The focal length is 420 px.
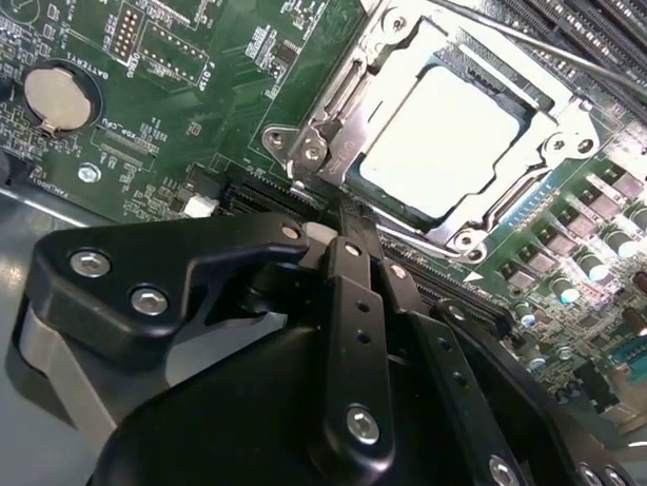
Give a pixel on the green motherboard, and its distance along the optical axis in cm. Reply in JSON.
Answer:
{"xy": [194, 99], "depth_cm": 13.7}

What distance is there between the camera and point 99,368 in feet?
0.215

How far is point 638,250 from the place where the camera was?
0.572 feet

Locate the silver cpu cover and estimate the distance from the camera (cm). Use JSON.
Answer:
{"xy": [347, 99], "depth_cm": 13.2}

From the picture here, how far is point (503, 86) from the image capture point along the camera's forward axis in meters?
0.133

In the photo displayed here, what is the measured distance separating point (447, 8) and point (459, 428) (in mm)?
112

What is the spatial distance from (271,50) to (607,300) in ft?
0.591

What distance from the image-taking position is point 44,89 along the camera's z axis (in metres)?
0.128

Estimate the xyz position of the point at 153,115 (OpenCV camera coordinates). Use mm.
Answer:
(-57, -43, 140)

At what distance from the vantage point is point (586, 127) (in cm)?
14.3

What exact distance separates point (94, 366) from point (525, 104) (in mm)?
139

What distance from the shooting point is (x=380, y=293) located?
0.383 feet

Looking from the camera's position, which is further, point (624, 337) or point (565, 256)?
point (624, 337)

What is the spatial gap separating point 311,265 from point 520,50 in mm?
93

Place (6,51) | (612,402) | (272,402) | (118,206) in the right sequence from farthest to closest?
1. (612,402)
2. (118,206)
3. (6,51)
4. (272,402)

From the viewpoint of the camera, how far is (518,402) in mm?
95

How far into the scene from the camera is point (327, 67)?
132mm

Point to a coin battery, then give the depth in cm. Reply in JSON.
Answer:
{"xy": [59, 96], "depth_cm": 13.0}

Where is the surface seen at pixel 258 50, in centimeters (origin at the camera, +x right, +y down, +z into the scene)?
(-2.0, -6.0, 12.9)

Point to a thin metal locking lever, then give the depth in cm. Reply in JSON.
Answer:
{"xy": [573, 59], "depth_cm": 13.1}
